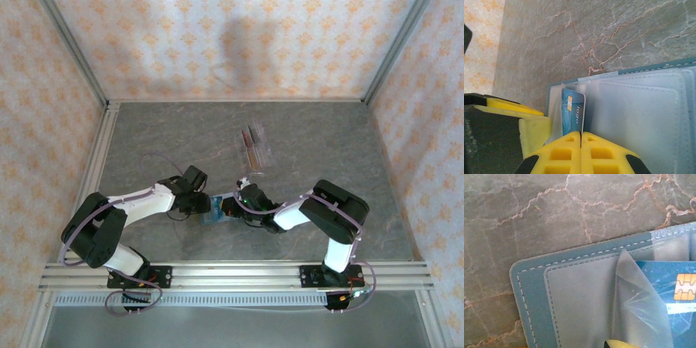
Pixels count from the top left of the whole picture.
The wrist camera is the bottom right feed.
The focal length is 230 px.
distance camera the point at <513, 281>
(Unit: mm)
About 86 mm.
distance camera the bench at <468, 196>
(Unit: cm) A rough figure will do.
About 8 cm.
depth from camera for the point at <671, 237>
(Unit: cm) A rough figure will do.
About 10 cm.
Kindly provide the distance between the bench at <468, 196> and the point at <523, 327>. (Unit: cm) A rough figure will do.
About 5 cm.
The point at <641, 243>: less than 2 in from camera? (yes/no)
No.
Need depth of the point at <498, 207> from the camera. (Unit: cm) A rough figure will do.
About 8 cm.
